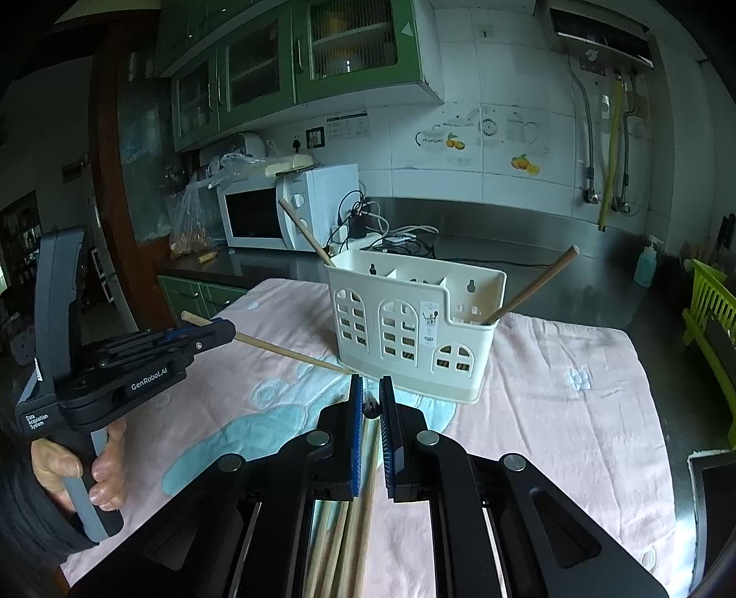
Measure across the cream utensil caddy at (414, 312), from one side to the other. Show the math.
Physical size ≈ 15.7 cm
Opposite edges: (401, 388), (425, 258)
Apparent size = sqrt((425 - 401)^2 + (388 - 258)^2) = 132 px
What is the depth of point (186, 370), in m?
0.37
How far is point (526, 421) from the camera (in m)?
0.27
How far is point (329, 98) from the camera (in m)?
0.61
